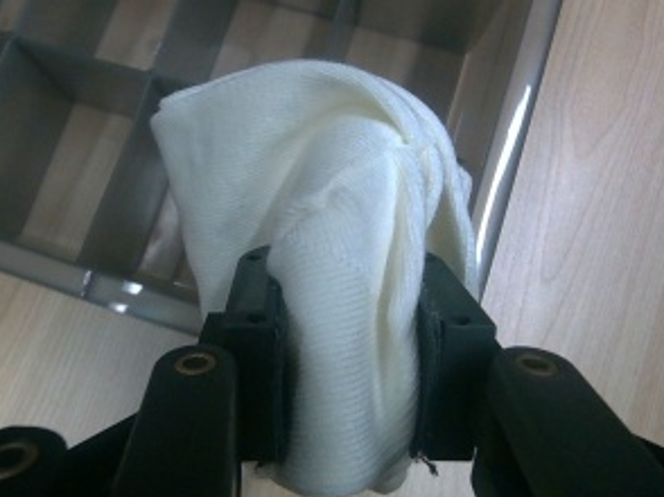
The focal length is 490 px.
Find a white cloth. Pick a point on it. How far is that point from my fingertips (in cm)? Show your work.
Where the fingertips would meet: pixel (335, 299), depth ≈ 11.2 cm
White cloth: pixel (317, 172), depth ≈ 9.2 cm
Ahead = object depth - fingertip depth = 9.2 - 11.2 = -2.0 cm
Right of the fingertips ≈ -0.5 cm
Down from the fingertips ≈ -2.5 cm
Total distance = sqrt(ahead^2 + right^2 + down^2) = sqrt((-2.0)^2 + (-0.5)^2 + (-2.5)^2) = 3.2 cm
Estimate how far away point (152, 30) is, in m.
0.235
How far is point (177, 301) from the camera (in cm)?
12.9
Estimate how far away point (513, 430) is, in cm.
6.2
